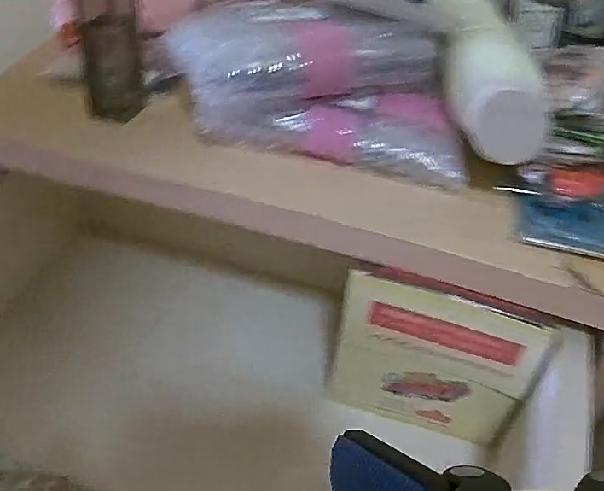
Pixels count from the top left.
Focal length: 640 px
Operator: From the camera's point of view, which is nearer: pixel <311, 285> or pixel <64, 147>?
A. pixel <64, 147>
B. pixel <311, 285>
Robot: A
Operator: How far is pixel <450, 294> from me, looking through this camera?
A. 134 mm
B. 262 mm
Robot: B
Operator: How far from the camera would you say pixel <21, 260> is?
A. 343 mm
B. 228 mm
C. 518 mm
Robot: A
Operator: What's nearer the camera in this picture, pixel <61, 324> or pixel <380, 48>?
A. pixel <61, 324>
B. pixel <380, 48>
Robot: B
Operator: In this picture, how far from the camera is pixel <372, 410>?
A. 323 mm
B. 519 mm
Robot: A
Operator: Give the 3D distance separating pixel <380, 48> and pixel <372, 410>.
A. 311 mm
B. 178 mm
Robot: B
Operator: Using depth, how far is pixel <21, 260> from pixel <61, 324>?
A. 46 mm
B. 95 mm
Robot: A
